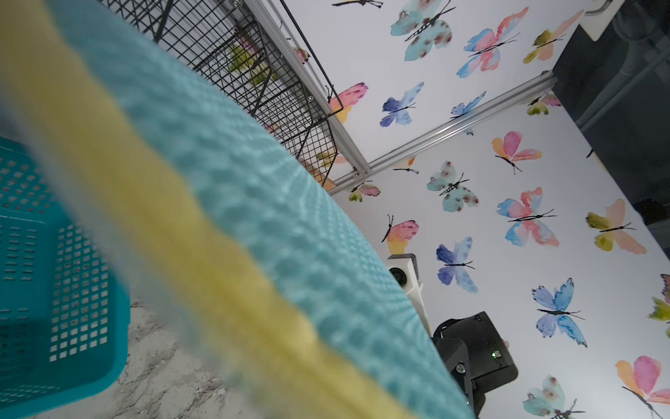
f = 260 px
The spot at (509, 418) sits 24.8 in from the camera.
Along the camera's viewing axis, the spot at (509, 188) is 28.4 in out.
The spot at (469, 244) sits 28.7 in from the camera.
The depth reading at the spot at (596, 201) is 25.8 in.
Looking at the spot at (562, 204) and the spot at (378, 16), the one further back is the spot at (562, 204).
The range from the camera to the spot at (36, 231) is 13.8 in.
